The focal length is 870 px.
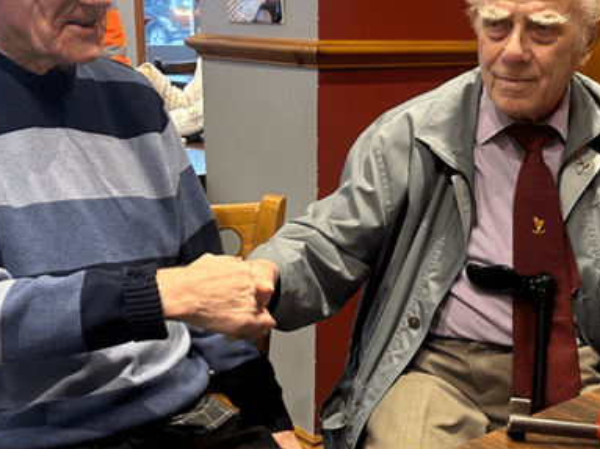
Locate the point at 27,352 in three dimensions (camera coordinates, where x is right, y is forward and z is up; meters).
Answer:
(-0.37, 1.20, -0.17)

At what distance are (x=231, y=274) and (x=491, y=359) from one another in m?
0.58

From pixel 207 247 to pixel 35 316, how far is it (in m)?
0.46

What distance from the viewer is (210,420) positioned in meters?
1.47

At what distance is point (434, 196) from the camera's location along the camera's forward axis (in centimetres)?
172

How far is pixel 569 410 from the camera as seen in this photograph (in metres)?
1.19

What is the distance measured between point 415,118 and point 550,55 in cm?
29

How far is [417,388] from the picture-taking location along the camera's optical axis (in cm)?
162

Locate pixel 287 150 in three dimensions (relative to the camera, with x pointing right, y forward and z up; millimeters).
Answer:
(-36, 2673, 222)

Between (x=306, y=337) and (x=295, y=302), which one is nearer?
(x=295, y=302)

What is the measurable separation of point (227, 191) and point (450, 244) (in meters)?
1.38

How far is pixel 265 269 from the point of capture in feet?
4.94

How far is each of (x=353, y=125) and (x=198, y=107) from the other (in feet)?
4.71

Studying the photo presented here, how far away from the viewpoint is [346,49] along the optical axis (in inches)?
99.0

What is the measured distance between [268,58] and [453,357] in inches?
51.7

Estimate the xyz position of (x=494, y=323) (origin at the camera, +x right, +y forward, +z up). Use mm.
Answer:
(374, 1641, -190)

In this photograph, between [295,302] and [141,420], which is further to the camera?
[295,302]

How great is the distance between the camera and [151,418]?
1.41 metres

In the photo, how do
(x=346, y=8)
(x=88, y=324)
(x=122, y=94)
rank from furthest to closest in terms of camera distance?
(x=346, y=8) > (x=122, y=94) > (x=88, y=324)

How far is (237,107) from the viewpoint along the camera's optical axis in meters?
2.86

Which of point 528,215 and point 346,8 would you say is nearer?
point 528,215

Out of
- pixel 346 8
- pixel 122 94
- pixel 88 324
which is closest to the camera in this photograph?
pixel 88 324

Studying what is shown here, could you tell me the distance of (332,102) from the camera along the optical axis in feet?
8.40
